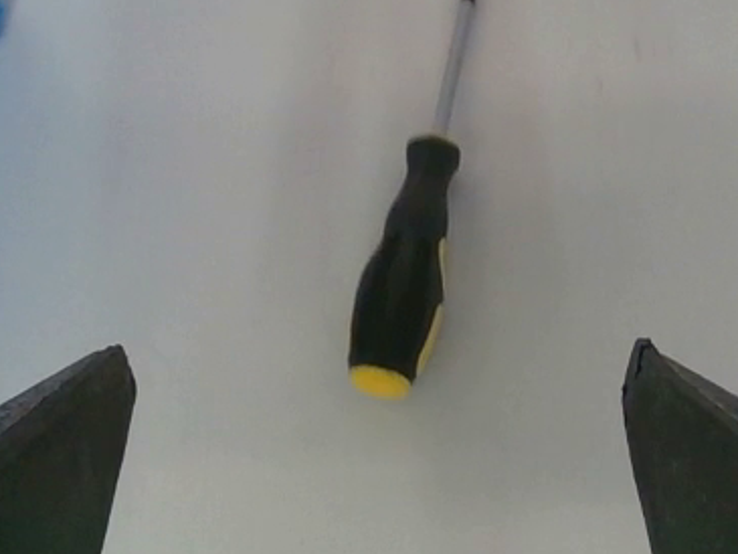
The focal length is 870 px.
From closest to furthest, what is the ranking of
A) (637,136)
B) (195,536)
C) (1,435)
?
(1,435), (195,536), (637,136)

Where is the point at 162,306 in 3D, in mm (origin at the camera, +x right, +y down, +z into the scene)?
(-64, 9, 274)

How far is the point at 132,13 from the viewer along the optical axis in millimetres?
324

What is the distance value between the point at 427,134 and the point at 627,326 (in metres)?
0.091

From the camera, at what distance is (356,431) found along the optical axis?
25.2 cm

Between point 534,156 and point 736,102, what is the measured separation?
0.070 m

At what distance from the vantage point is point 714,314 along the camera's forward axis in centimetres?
25.7

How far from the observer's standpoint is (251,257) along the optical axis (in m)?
0.278

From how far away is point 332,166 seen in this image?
0.948ft

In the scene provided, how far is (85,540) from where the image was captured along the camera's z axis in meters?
0.127

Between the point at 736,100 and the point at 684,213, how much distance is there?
0.048 meters

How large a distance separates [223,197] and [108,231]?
1.54 inches

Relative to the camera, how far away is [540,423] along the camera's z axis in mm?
248

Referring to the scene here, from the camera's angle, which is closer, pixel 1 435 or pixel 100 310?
pixel 1 435

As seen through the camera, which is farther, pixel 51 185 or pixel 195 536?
pixel 51 185

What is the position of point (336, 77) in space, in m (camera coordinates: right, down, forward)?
(-0.011, -0.069, 0.304)

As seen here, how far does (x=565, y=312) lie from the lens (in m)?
0.261

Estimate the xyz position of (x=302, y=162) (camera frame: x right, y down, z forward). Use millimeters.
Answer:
(-22, -38, 291)

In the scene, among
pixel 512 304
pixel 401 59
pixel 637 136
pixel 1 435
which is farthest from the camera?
pixel 401 59

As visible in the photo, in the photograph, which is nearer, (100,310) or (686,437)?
(686,437)

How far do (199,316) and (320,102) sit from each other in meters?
0.086

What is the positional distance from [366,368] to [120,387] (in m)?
0.102

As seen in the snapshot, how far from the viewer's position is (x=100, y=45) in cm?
31.9
